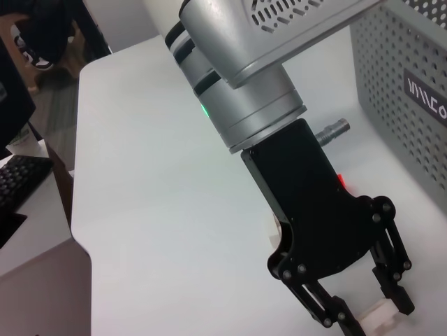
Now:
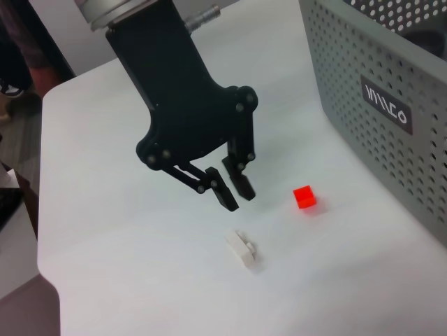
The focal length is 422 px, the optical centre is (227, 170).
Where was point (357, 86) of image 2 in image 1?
[400, 80]
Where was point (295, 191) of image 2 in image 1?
hidden
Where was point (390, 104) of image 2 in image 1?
[432, 98]
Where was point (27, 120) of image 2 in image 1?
[55, 94]
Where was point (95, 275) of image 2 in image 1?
[126, 243]
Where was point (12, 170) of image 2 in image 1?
[43, 140]
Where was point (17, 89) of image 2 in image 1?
[47, 63]
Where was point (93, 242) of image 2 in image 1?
[126, 213]
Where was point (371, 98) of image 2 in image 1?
[412, 91]
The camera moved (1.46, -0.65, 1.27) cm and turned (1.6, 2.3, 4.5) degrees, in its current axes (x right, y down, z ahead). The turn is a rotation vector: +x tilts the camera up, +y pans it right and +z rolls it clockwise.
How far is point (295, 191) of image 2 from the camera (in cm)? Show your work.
Match in image 1: hidden, so can't triangulate
Depth ≈ 37.4 cm
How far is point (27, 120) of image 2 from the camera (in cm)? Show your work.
Match in image 1: (55, 94)
Lens distortion: small
Corrected for the turn = (55, 94) rotated by (-1.6, -2.3, -4.5) degrees = (31, 119)
Disparity in x = 31 − 27 = 4 px, too small to triangulate
Depth ≈ 258.8 cm
